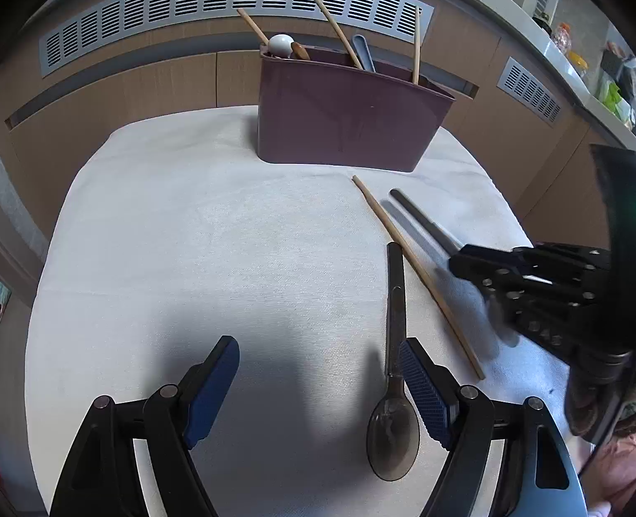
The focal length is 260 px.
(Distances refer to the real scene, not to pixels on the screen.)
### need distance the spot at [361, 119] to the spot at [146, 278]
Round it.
0.22 metres

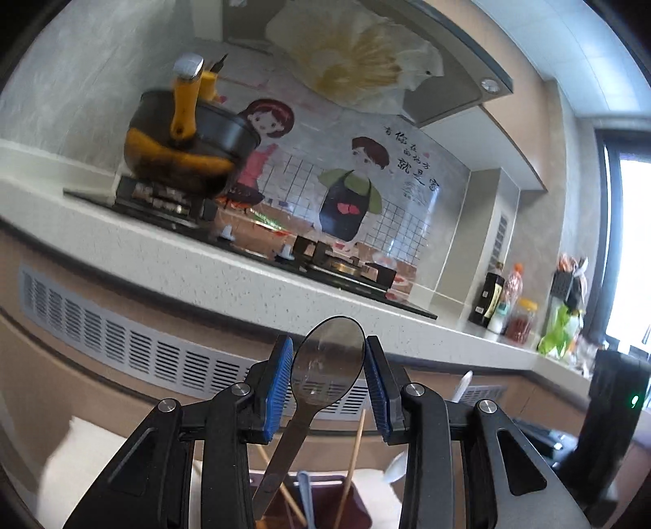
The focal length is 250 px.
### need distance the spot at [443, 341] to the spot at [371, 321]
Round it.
0.14 metres

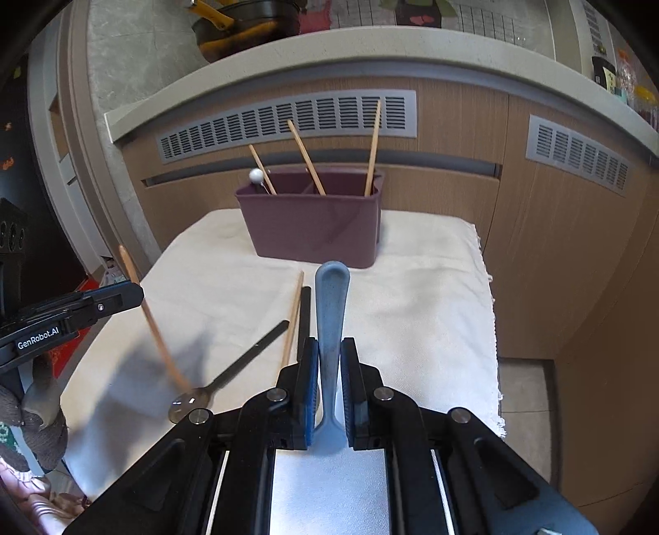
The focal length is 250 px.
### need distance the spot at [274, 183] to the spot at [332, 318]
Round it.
0.31 metres

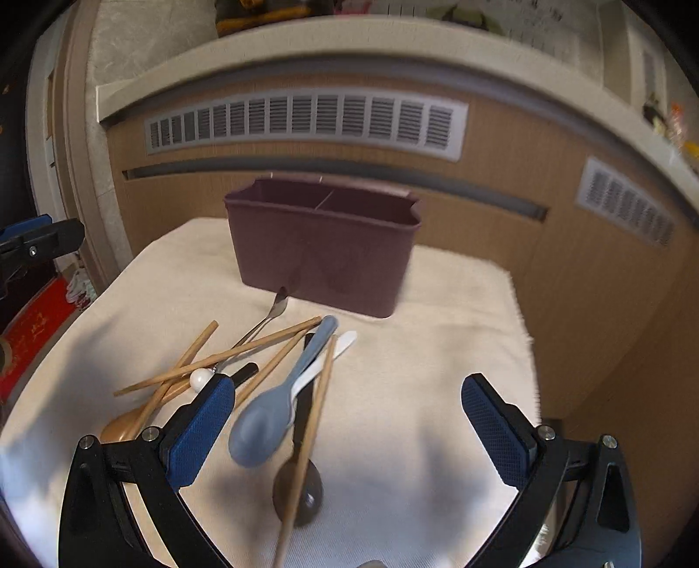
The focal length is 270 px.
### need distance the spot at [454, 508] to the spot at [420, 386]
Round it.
0.11 metres

